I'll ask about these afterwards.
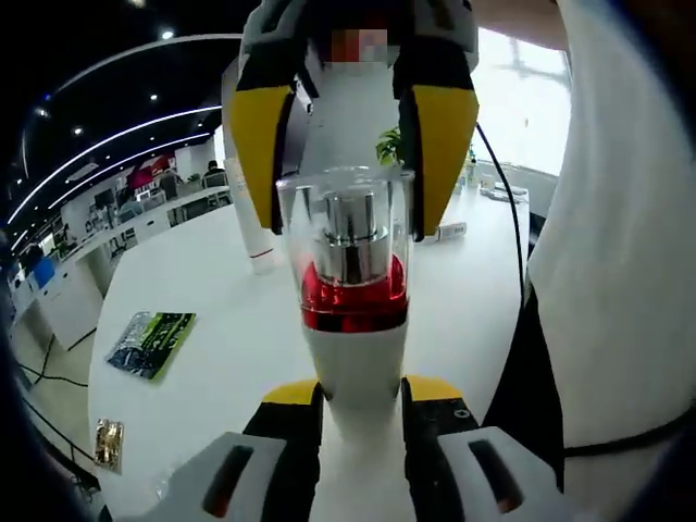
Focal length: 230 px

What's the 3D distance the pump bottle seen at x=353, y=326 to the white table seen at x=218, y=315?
around 26.1 centimeters
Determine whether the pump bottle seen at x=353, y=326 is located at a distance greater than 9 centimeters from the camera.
no
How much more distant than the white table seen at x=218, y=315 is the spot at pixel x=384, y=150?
around 83.3 centimeters
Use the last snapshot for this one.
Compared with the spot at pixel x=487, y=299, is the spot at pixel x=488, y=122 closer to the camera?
no
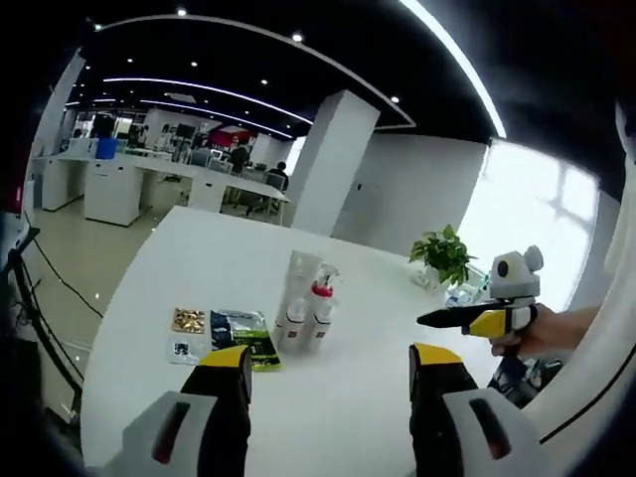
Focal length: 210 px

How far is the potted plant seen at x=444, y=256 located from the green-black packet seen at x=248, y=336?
around 101.3 centimeters
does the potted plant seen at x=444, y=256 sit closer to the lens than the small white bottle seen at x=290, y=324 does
no
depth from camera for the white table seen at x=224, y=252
around 62.6 centimeters
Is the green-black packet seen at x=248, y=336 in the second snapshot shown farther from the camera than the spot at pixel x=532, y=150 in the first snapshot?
no
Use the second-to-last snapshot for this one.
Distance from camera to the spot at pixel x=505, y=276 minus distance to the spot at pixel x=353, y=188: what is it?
around 24.7 centimeters
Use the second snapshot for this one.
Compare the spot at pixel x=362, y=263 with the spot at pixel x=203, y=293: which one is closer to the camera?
the spot at pixel x=203, y=293
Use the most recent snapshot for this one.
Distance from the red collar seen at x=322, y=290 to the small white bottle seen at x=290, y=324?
around 8.5 centimeters
